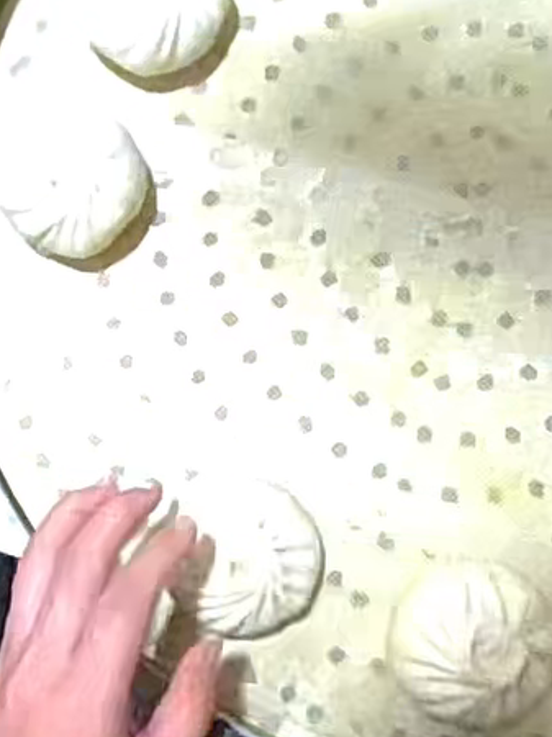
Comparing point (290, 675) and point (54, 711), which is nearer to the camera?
point (54, 711)

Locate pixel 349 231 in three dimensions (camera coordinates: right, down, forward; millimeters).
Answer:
(34, -66, 493)

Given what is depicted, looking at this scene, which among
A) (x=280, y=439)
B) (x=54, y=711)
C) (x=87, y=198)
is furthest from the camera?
(x=280, y=439)

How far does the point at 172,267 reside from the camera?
0.490 m

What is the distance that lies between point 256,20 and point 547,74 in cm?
14.1

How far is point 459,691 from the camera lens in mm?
450

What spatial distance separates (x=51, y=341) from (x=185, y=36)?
0.155 m

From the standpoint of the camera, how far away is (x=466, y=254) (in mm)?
494

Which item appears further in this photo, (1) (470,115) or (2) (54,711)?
(1) (470,115)

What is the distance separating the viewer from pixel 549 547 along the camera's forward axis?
49.2cm

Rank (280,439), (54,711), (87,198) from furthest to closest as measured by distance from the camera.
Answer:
(280,439) > (87,198) > (54,711)

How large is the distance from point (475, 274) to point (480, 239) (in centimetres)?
1.6

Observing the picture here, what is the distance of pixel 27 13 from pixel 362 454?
26.5 cm

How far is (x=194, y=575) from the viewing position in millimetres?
450

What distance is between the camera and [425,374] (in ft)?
1.625

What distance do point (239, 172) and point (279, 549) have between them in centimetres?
17.7

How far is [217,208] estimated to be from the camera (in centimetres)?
49.2

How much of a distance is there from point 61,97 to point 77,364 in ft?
0.429

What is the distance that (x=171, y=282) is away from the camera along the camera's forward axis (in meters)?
0.490

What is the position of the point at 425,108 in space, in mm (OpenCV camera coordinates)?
(71, -125, 497)

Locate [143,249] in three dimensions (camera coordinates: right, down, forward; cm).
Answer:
(-6.4, -5.7, 48.9)

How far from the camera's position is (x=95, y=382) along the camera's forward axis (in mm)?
482
